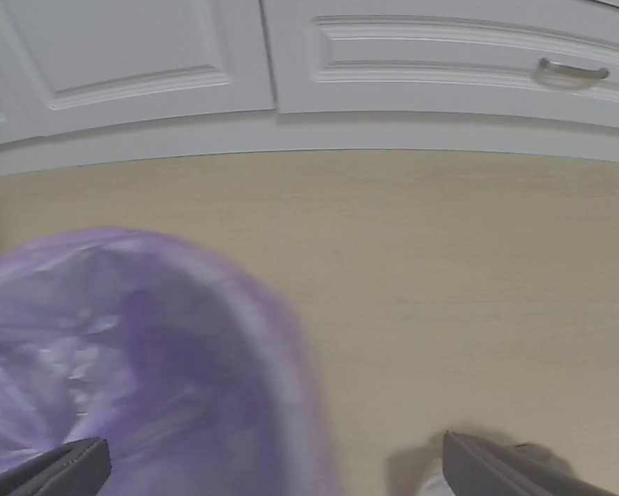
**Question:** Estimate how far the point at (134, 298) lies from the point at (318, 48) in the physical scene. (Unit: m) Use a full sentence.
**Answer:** Measured point to point, the point at (318, 48) and the point at (134, 298) are 0.376 m apart.

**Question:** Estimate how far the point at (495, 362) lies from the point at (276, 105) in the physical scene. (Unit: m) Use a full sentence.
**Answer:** Measured point to point, the point at (276, 105) and the point at (495, 362) are 0.423 m apart.

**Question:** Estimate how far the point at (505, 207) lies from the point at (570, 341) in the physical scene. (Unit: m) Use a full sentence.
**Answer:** Measured point to point, the point at (570, 341) and the point at (505, 207) are 0.203 m apart.

